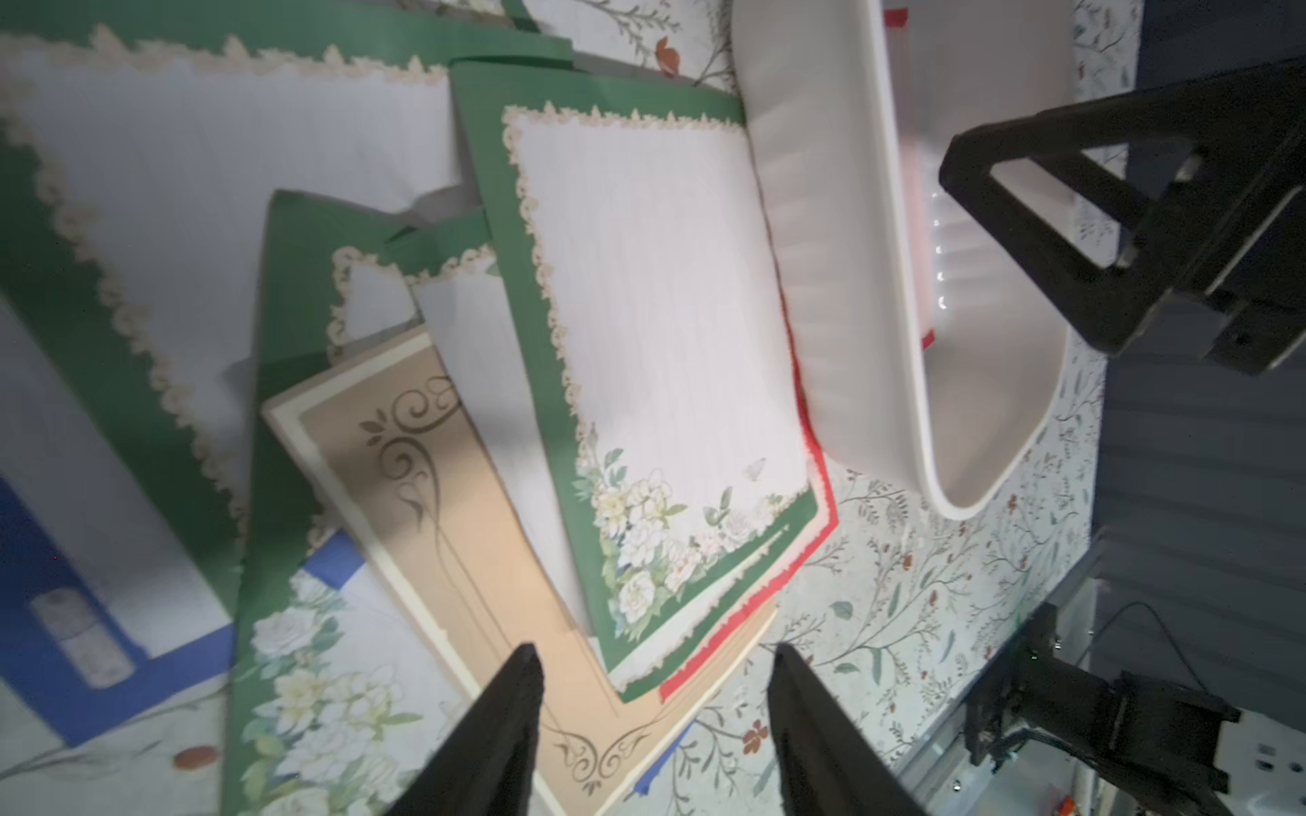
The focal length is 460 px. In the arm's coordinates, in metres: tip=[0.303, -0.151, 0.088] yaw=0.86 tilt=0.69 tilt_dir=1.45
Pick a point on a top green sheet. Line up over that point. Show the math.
Top green sheet: pixel (664, 332)
Spot straight below the gripper: (546, 563)
Offset right in the image: about 0.041 m
Offset up in the image: about 0.068 m
Image right, in the arm's axes = (cos(yaw), sin(yaw)) = (cos(0.86), sin(0.86)) = (0.652, 0.758)
Image up, in the arm's axes = (-sin(yaw), cos(yaw)) = (-0.758, 0.652)
Move = offset right * image right + offset up * image up = 0.041 * (0.652, 0.758) + 0.068 * (-0.758, 0.652) = (-0.025, 0.075) m
Goal = tip + move = (0.303, -0.151) + (-0.025, 0.075) = (0.278, -0.076) m
Length of the move = sqrt((-0.025)^2 + 0.075^2) = 0.079 m
Lined up before the move (within 0.02 m)? 0.079 >= 0.02, so no
